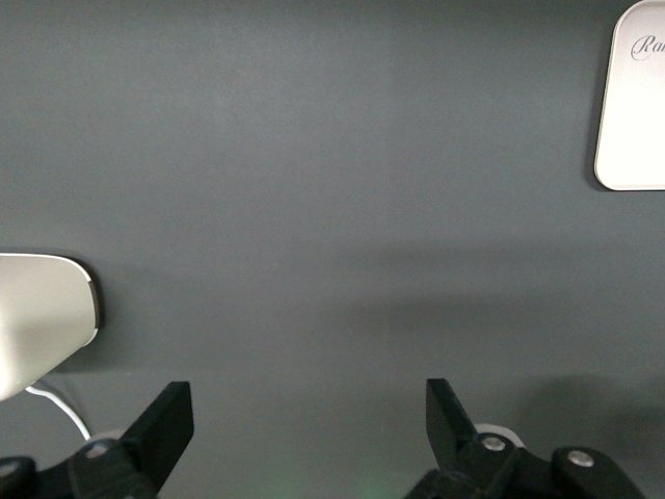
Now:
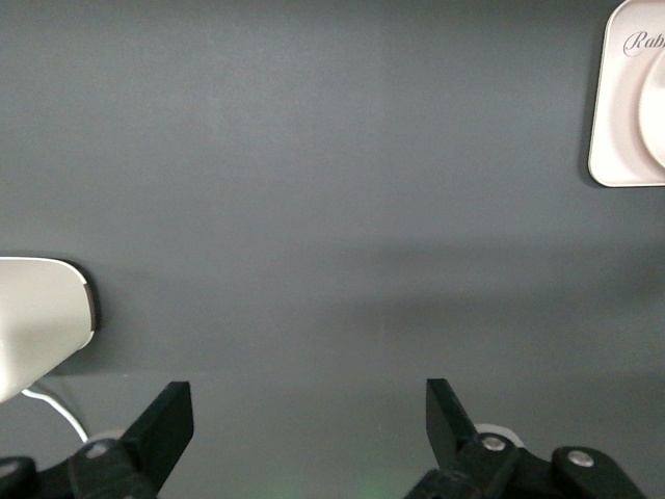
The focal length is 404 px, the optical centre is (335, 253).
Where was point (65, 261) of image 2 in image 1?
[70, 258]
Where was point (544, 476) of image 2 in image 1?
on the gripper
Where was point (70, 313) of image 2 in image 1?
[74, 310]
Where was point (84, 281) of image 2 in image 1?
[89, 278]
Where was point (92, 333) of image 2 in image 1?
[96, 330]
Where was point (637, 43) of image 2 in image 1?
[645, 47]
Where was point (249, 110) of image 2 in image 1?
[257, 109]
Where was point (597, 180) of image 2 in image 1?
[603, 184]
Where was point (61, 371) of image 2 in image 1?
[65, 369]
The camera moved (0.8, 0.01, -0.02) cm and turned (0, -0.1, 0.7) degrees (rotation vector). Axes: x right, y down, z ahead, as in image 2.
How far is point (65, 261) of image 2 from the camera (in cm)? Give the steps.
In image 1: (70, 258)
Lens distortion: small
Corrected for the turn = (70, 258) rotated by (0, 0.1, -0.7) degrees = (71, 261)
Parallax in x = 71 - 65 = 6 px, too small to triangulate
Depth: about 54.7 cm
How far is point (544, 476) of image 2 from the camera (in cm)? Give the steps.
In image 1: it moves with the camera, so can't triangulate
Depth: about 9.9 cm
